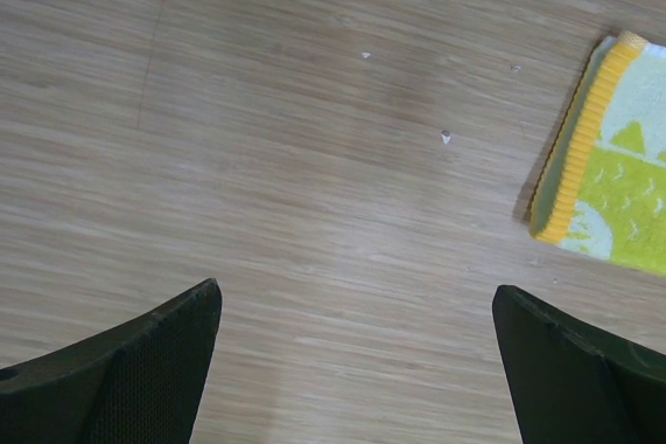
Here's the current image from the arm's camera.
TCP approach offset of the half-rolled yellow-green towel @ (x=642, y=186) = 0.112 m
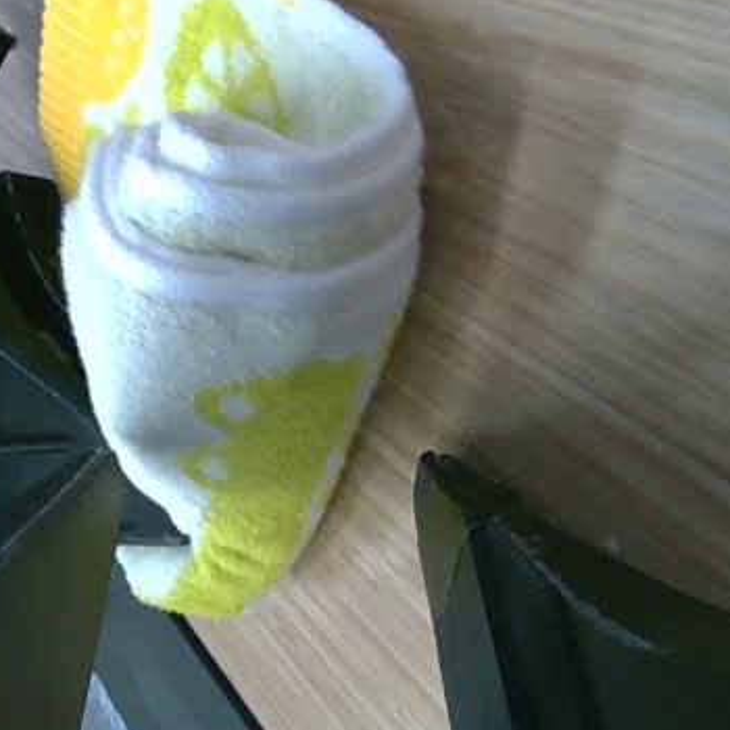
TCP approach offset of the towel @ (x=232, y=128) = 0.026 m
